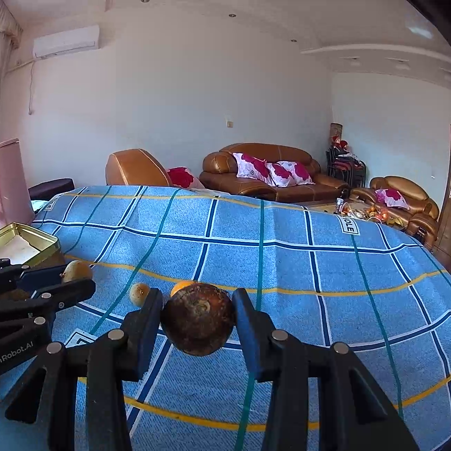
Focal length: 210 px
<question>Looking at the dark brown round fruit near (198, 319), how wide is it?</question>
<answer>Somewhere near 0.038 meters.</answer>
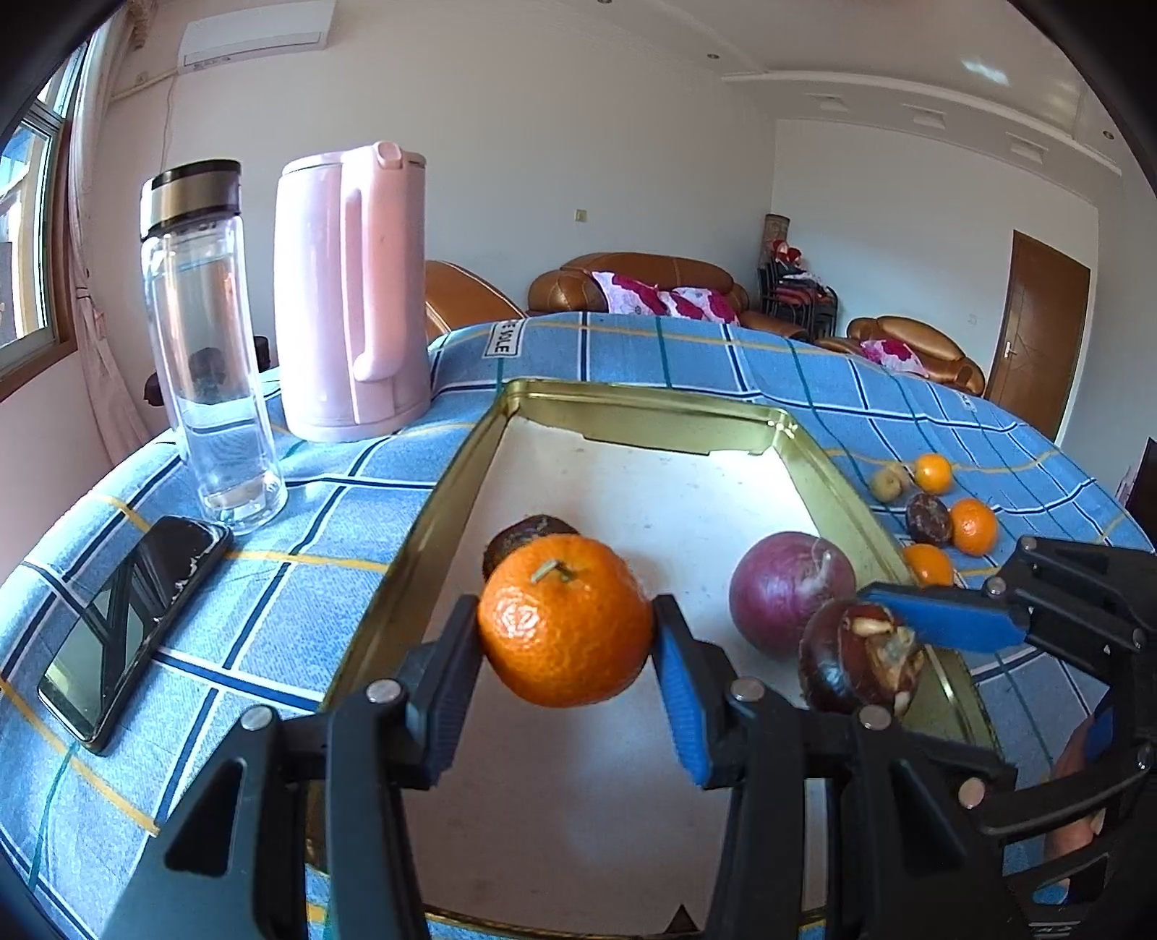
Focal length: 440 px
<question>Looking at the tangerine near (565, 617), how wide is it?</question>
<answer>Somewhere near 0.040 meters.</answer>
